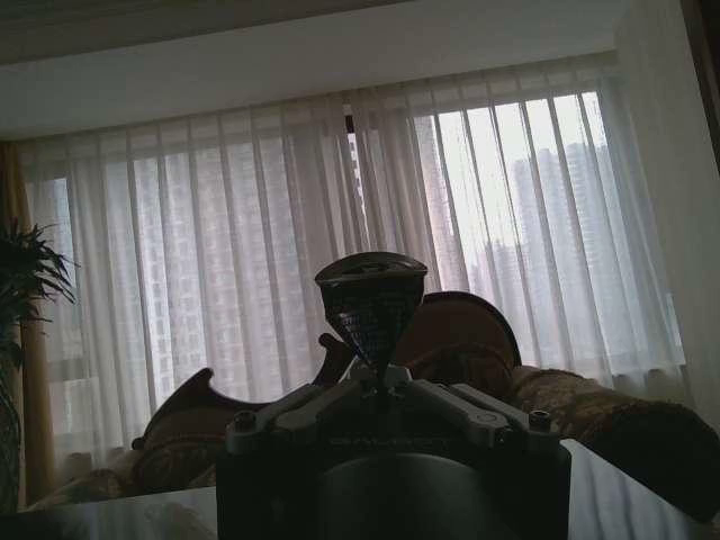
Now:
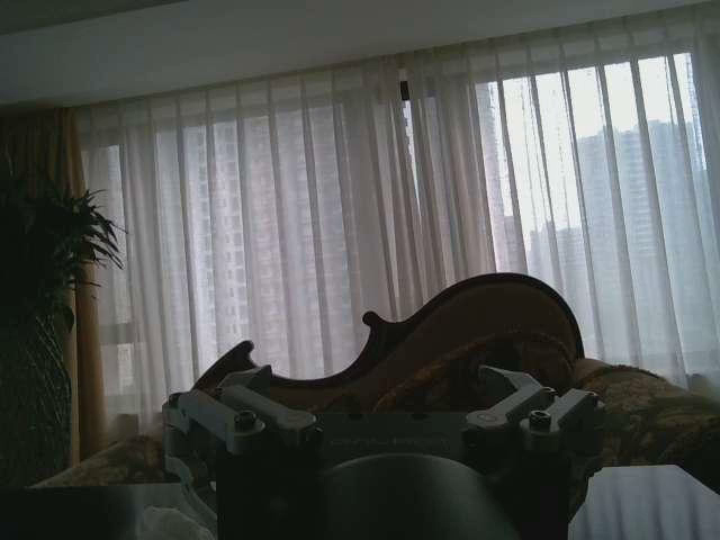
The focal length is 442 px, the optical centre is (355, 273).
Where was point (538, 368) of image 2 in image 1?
[479, 377]
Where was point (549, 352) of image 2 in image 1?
[489, 361]
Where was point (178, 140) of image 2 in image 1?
[129, 171]
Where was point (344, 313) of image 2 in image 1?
[299, 337]
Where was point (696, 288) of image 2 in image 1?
[615, 297]
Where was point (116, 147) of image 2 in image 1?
[63, 180]
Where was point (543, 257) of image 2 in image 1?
[483, 274]
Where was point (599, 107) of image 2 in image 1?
[523, 139]
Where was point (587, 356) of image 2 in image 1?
[524, 363]
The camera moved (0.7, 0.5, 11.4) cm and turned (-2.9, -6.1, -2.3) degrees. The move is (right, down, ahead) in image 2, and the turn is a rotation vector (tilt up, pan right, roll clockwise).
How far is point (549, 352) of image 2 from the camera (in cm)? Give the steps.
In image 1: (489, 361)
Lens distortion: small
With the camera's turn undone = (489, 361) rotated by (2.9, 6.1, 2.3) degrees = (537, 347)
Shift in x = 537 - 549 = -12 px
Pixels from centre = 537 - 355 = 182 px
Depth = (focal length * move right - pixels from centre * move ahead) / shift = (442 * 0.7 - 182 * 11.4) / (-12) = (309.4 - 2074.8) / (-12) = -1765.4 / (-12) = 147.1 cm
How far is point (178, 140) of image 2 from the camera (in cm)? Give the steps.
In image 1: (129, 171)
Lens distortion: small
With the camera's turn undone = (129, 171) rotated by (2.9, 6.1, 2.3) degrees = (187, 145)
Shift in x = 187 - 178 = 9 px, too small to triangulate
Depth ~ 259.9 cm
